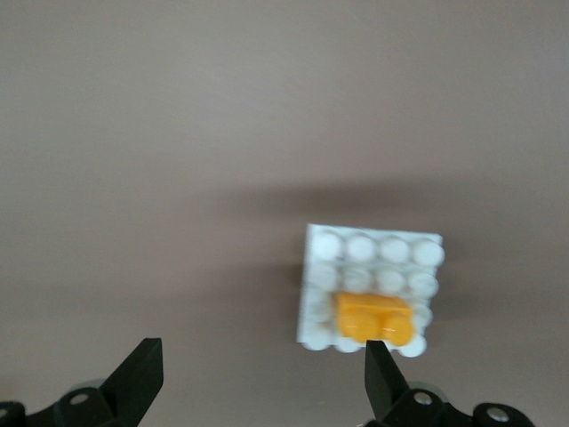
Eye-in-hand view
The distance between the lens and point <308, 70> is 305 millimeters.
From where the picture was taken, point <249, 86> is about 309 millimeters away.
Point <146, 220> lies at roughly 337 millimeters from the camera.
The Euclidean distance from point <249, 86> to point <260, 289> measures 197 millimeters.
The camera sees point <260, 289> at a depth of 355 millimeters.
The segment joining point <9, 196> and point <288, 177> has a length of 272 millimeters.
